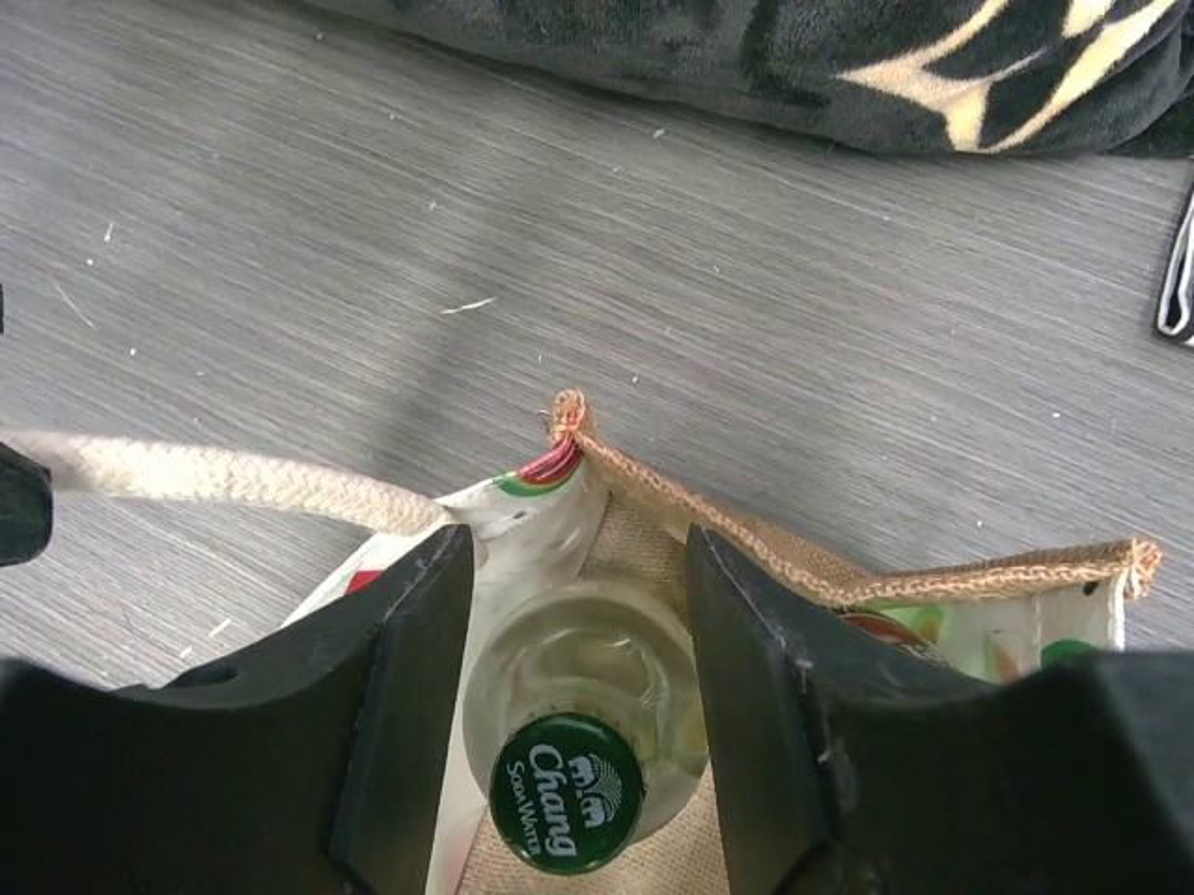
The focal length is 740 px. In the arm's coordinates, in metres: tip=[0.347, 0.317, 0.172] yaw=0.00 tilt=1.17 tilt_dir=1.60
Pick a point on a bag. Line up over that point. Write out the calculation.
Bag: at (569, 526)
Where the gripper would land: (609, 611)
Gap right in the picture ≈ -0.005 m
Gap up in the picture ≈ 0.010 m
Picture right, in the arm's axes = (cos(yaw), sin(yaw)) = (cos(0.00), sin(0.00)) = (1.000, 0.000)
Picture up, in the arm's axes = (-sin(yaw), cos(yaw)) = (0.000, 1.000)
Move = gap right × picture right + gap up × picture up = -0.005 × (1.000, 0.000) + 0.010 × (0.000, 1.000) = (-0.005, 0.010) m
Goal = tip + move = (0.347, 0.317) + (-0.005, 0.010) = (0.342, 0.327) m
Distance to move = √((-0.005)² + 0.010²) = 0.011 m
Already lined up (within 0.02 m)? 0.011 < 0.02, so yes
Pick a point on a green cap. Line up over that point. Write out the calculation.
Green cap: at (566, 784)
Where the gripper would land: (609, 611)
Gap right in the picture ≈ -0.001 m
Gap up in the picture ≈ -0.044 m
Picture right, in the arm's axes = (cos(yaw), sin(yaw)) = (cos(0.00), sin(0.00)) = (1.000, 0.000)
Picture up, in the arm's axes = (-sin(yaw), cos(yaw)) = (0.000, 1.000)
Move = gap right × picture right + gap up × picture up = -0.001 × (1.000, 0.000) + (-0.044) × (0.000, 1.000) = (-0.001, -0.044) m
Goal = tip + move = (0.347, 0.317) + (-0.001, -0.044) = (0.346, 0.273) m
Distance to move = √((-0.001)² + (-0.044)²) = 0.044 m
Already lined up (within 0.02 m)? 0.044 ≥ 0.02, so no
